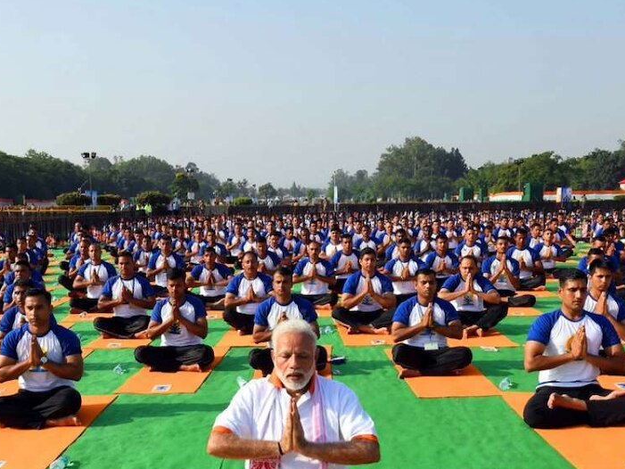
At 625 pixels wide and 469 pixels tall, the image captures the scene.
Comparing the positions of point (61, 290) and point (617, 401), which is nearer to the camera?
point (617, 401)

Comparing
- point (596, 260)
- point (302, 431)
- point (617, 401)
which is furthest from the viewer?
point (596, 260)

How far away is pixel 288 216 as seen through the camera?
37954 millimetres

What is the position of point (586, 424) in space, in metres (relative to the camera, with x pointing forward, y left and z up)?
(5.68, -2.55, -1.78)

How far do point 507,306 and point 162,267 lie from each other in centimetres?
703

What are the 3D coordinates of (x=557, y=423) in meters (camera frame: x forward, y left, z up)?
(5.62, -2.26, -1.74)

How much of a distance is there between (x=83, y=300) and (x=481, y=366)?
801 cm

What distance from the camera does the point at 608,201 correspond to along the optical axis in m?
50.8

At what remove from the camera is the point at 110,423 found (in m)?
6.22

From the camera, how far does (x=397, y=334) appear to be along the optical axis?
25.0 ft

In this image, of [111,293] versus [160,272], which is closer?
[111,293]

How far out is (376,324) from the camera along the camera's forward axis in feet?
33.1

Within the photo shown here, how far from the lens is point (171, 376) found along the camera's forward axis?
7848 millimetres

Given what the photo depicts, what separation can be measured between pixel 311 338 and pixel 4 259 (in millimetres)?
16278

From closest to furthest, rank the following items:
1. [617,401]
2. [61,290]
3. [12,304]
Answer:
[617,401] < [12,304] < [61,290]

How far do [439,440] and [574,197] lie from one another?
5309 cm

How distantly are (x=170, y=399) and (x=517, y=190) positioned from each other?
241 feet

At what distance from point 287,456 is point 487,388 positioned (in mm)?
4210

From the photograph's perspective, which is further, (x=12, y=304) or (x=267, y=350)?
(x=12, y=304)

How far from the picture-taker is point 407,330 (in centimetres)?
757

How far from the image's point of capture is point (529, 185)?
4466cm

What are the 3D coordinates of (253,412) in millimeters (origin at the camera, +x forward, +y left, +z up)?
(3459, 330, -1004)

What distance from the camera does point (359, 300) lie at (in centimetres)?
993
